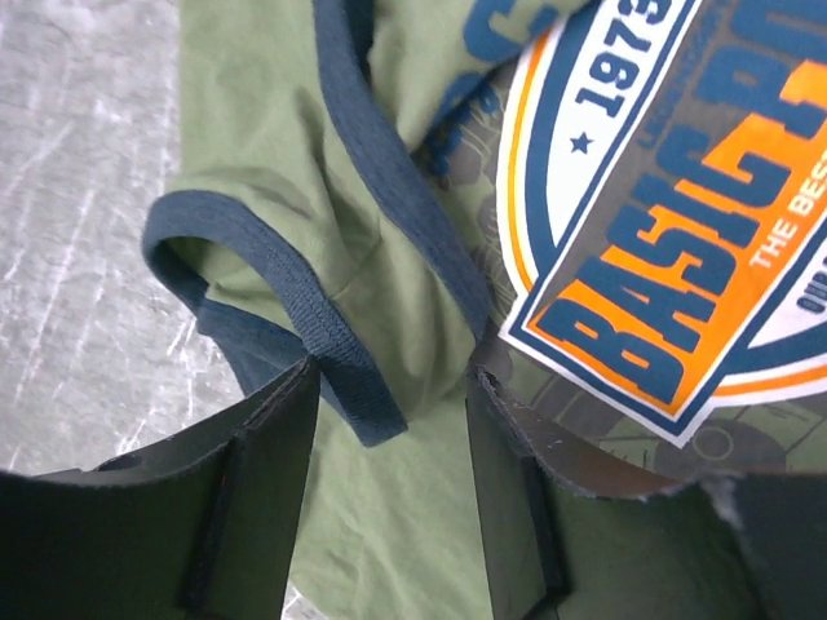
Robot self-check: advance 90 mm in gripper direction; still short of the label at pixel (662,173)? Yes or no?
no

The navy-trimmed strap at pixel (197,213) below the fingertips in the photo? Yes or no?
no

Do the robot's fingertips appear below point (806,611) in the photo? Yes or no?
no

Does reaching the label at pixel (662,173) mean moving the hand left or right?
right

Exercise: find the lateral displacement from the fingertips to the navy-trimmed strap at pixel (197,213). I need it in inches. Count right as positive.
-2.7

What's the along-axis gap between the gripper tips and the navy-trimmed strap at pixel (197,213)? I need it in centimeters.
5.5

